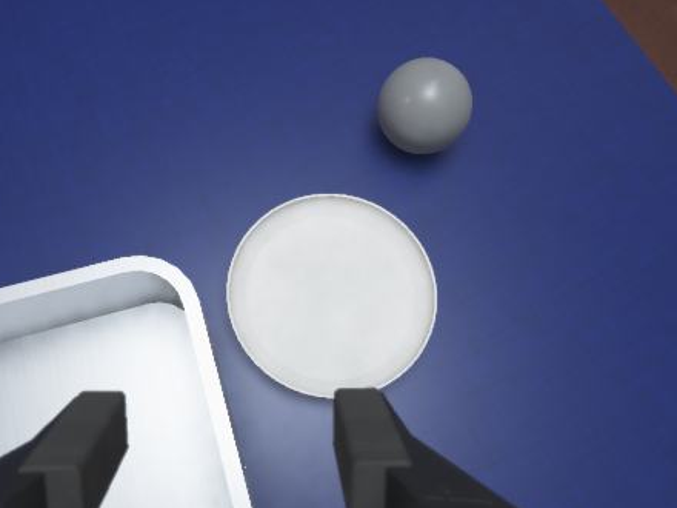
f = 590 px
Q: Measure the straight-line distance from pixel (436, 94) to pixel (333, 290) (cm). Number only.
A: 14.8
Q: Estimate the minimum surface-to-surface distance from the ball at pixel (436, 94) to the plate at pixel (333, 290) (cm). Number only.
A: 4.6
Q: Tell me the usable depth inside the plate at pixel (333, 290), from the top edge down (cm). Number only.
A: 1.2
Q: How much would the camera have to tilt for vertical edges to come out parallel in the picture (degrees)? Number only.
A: 70
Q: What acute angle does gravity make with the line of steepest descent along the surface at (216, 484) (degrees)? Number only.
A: 90
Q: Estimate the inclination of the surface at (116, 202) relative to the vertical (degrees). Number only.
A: 90
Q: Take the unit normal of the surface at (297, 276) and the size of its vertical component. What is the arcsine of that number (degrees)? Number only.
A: 90
